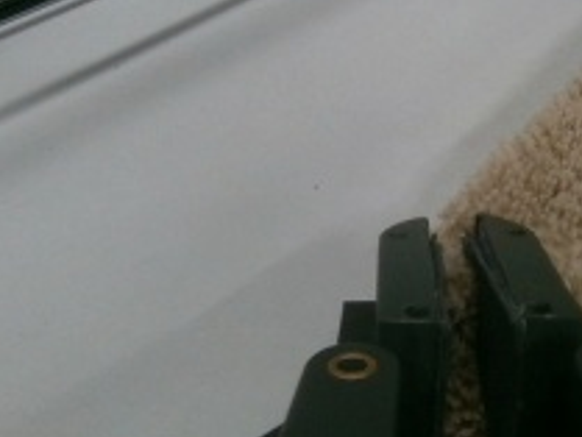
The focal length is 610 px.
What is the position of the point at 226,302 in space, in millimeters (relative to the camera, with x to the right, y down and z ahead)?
(-11, 15, 114)

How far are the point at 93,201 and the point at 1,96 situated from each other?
0.034 meters

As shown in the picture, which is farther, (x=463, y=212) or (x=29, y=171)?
(x=29, y=171)

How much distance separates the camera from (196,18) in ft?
0.488

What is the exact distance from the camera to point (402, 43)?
5.67 inches

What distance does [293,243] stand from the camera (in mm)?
120

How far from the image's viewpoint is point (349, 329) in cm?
8.2

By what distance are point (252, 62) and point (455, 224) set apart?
0.070 meters

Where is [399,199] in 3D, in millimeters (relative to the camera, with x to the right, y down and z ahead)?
(23, -4, 124)

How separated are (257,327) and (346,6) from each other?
0.084m

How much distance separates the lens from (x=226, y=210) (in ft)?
0.405

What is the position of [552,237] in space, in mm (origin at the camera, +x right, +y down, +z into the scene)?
(41, 3, 90)

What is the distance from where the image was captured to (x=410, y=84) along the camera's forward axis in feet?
0.452

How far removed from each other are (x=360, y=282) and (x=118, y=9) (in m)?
0.088

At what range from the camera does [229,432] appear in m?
0.103

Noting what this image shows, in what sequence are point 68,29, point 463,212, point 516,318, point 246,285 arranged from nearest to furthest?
point 516,318
point 463,212
point 246,285
point 68,29

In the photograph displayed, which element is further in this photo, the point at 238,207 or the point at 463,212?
the point at 238,207

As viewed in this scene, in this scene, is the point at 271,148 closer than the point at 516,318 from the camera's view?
No

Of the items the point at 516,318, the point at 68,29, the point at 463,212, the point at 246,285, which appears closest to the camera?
the point at 516,318

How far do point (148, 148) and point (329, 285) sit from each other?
0.157 ft

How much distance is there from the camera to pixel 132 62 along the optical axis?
0.142 metres

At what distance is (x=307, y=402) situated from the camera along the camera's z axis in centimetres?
6.1
